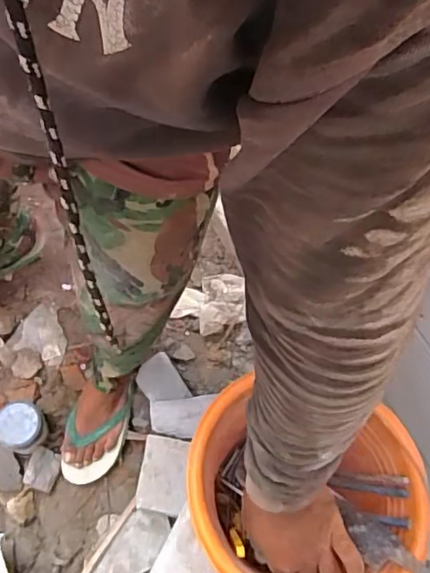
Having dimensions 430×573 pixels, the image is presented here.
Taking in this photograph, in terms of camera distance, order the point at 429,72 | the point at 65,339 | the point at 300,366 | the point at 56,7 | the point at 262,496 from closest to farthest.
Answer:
the point at 429,72, the point at 56,7, the point at 300,366, the point at 262,496, the point at 65,339

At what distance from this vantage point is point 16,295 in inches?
53.20

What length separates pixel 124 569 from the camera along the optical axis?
3.706ft

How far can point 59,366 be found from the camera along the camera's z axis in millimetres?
1276

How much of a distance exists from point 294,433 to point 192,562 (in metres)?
0.388

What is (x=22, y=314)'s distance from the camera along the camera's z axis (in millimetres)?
1325

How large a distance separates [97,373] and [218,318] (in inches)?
12.06

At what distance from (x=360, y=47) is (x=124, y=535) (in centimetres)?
116.6

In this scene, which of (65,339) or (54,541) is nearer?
(54,541)

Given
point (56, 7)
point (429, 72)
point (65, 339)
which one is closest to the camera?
point (429, 72)

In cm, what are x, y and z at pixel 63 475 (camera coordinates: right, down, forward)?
(-31.7, 39.1, 118.9)

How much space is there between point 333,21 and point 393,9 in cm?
1.7

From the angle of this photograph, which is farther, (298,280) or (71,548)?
(71,548)

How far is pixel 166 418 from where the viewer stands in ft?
3.909

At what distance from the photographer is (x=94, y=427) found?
3.904ft

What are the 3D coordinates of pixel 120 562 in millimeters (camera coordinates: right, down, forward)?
(-186, 537, 1137)

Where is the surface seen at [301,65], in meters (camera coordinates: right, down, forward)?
(0.028, -0.071, 0.175)

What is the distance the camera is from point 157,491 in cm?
110.6

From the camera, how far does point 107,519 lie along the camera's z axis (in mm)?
1178

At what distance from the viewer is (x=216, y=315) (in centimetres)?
130.0

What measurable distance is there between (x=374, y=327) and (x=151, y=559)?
3.212 ft

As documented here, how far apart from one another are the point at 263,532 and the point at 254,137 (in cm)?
49.4

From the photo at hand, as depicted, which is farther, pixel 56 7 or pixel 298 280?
pixel 298 280
